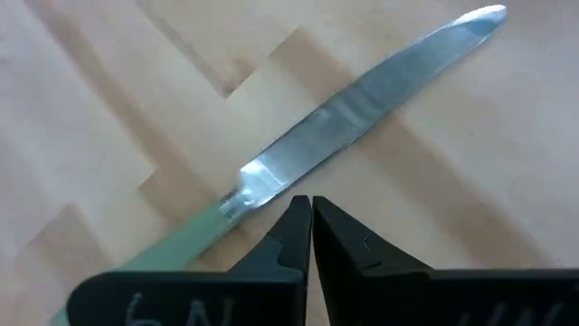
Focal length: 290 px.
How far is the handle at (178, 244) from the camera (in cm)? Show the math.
Actual span ≈ 1.3 cm
Endpoints: (171, 234), (189, 260)
Span in pixels = √((189 − 171)² + (260 − 234)²) = 32 px
Distance = focal length × actual span ÷ span in pixels = 290 × 1.3 ÷ 32 = 11.8 cm
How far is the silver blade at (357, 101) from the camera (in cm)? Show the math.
Actual span ≈ 1.8 cm
Endpoints: (347, 87), (374, 123)
Span in pixels = √((374 − 347)² + (123 − 87)²) = 45 px
Distance = focal length × actual span ÷ span in pixels = 290 × 1.8 ÷ 45 = 11.6 cm
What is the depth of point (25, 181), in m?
0.14
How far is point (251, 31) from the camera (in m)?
0.13
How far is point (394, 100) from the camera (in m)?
0.11
